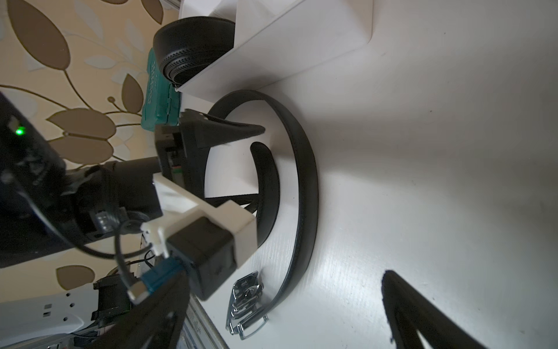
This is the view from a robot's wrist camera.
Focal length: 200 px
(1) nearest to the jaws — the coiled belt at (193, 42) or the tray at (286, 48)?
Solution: tray
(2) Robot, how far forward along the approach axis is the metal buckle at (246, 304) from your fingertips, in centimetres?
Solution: 9.5
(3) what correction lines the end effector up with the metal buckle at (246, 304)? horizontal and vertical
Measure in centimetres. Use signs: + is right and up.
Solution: [-4.6, -17.3]
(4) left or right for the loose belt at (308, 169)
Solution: right
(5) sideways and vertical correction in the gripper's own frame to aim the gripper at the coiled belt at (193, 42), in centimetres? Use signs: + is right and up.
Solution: [-12.1, 11.6]
